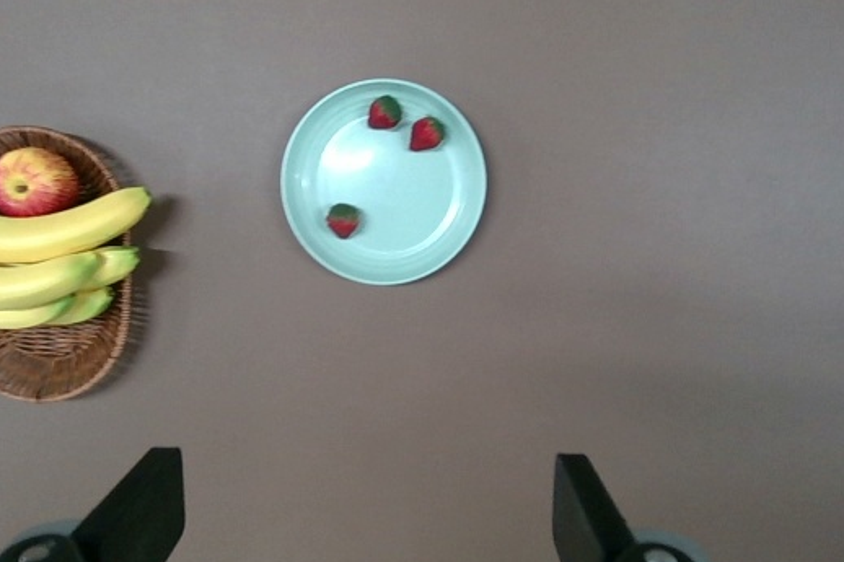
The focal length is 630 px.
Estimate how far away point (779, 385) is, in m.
0.633
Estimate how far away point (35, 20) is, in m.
0.635
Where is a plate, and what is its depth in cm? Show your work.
Pixel: (445, 235)
Opposite edges: (310, 255), (457, 109)
Size in pixels = √((457 − 310)² + (255 − 109)²) = 207 px
True size ≈ 20.0 cm
Depth = focal length × true size / size in pixels = 630 × 20.0 / 207 = 60.9 cm
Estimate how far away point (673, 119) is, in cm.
61.5
